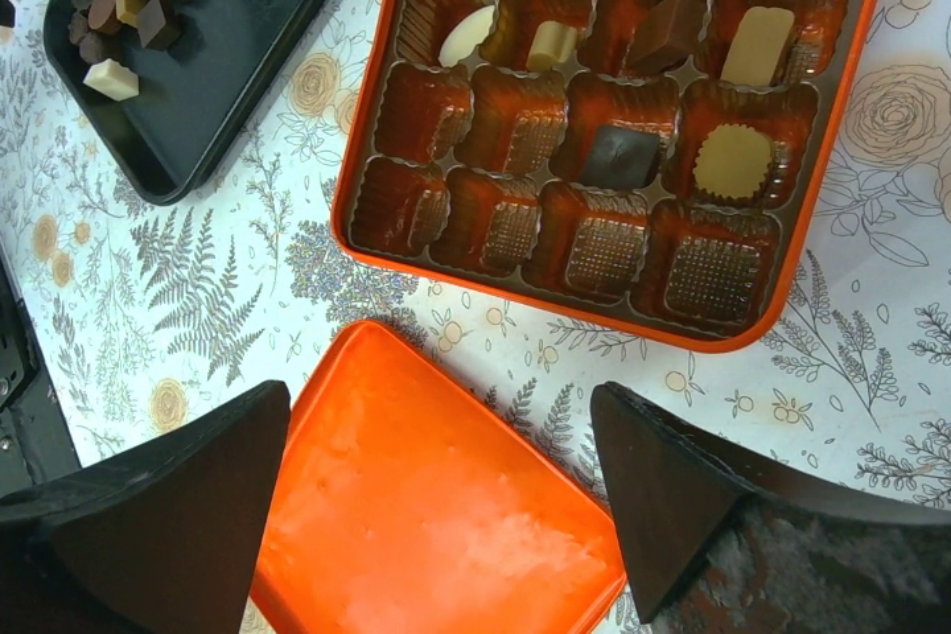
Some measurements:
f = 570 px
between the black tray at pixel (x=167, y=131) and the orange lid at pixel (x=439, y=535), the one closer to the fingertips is the orange lid.
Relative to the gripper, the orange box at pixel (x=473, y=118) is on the right.
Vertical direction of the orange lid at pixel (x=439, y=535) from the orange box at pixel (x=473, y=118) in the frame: down
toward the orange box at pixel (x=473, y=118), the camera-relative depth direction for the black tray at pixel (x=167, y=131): closer
